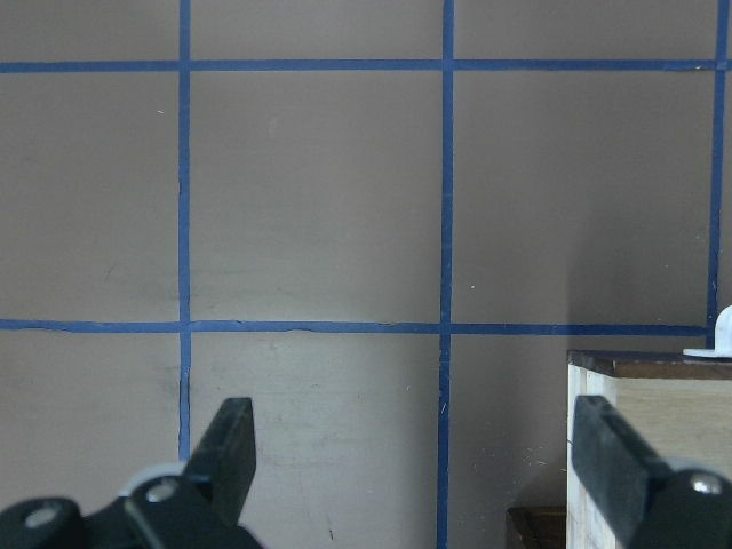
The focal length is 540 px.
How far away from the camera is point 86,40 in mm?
485

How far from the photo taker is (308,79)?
1.581ft

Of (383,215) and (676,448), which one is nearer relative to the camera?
(676,448)

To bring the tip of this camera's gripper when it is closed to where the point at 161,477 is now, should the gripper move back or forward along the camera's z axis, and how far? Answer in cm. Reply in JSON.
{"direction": "back", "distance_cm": 5.6}

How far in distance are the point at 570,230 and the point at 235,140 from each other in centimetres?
31.3

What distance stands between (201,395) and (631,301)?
400 millimetres

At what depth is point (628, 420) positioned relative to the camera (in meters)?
0.365

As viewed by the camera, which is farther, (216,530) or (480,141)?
(480,141)

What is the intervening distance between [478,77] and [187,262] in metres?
0.313

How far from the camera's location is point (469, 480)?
1.602 ft

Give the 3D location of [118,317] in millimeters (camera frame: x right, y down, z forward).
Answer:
(-236, 41, 492)

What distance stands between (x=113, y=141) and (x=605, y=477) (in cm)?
49.7

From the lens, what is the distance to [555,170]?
1.573 ft

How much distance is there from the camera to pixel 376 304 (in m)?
0.486

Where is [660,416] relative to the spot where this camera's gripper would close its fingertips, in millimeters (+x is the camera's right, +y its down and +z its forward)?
(183, 59, 204)

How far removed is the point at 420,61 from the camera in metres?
0.479

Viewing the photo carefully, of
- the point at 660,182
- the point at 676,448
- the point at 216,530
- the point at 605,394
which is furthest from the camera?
the point at 660,182

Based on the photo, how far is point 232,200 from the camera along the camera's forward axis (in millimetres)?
487

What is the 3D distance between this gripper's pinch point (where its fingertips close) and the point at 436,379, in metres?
0.336

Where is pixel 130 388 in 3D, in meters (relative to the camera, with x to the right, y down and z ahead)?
(-0.226, 0.106, 0.493)

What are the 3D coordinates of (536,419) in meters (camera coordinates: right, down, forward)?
(0.147, 0.133, 0.486)

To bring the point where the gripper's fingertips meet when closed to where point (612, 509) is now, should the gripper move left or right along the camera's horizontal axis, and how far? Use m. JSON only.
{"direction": "right", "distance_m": 0.041}

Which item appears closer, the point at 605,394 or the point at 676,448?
the point at 605,394

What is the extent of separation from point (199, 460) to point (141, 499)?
0.056 ft

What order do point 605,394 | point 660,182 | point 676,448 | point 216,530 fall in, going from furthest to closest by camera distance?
point 660,182, point 676,448, point 605,394, point 216,530

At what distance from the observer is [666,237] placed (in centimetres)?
47.9

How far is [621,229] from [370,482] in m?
0.324
